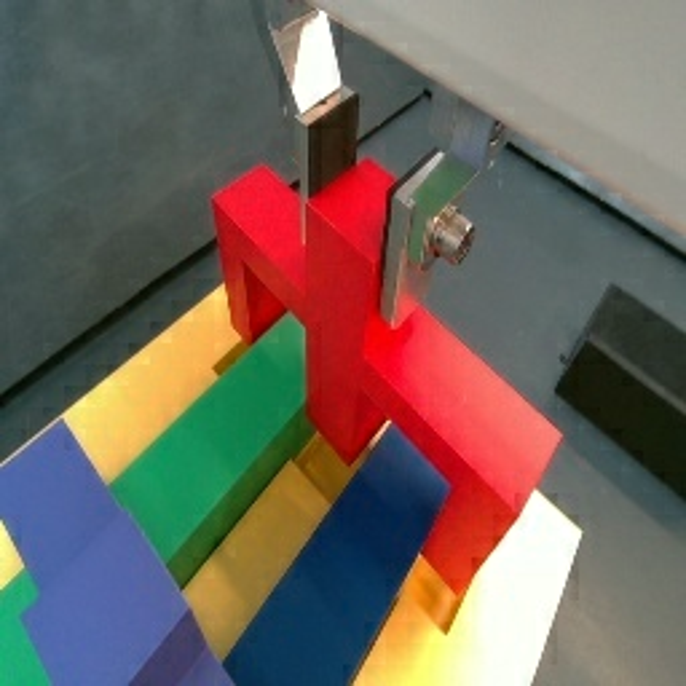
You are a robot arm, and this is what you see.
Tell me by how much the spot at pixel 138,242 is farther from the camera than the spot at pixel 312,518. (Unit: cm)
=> 12.0
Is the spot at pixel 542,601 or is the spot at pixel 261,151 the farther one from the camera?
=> spot at pixel 261,151
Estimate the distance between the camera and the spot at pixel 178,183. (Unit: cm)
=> 34.2
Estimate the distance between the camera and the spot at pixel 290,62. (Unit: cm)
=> 11.5
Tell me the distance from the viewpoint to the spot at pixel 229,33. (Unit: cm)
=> 37.0
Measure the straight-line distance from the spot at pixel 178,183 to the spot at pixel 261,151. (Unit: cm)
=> 8.6
